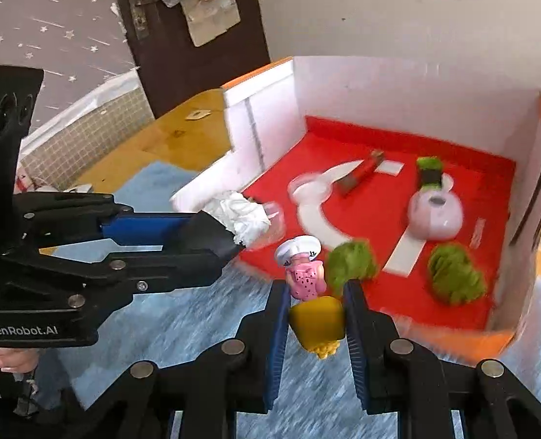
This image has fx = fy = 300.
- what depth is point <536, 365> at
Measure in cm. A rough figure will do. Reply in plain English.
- Roughly 11 centimeters.
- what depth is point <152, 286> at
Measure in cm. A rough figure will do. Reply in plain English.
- Roughly 9 centimeters.
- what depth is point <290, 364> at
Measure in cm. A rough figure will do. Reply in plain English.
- Roughly 17 centimeters.
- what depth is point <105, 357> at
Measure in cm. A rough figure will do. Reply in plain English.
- Roughly 22 centimeters.
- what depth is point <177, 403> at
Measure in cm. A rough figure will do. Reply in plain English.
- Roughly 7 centimeters.
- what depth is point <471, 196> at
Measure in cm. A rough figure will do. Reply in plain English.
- Roughly 21 centimeters.
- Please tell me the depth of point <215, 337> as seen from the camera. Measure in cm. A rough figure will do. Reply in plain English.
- That's 20 centimeters.
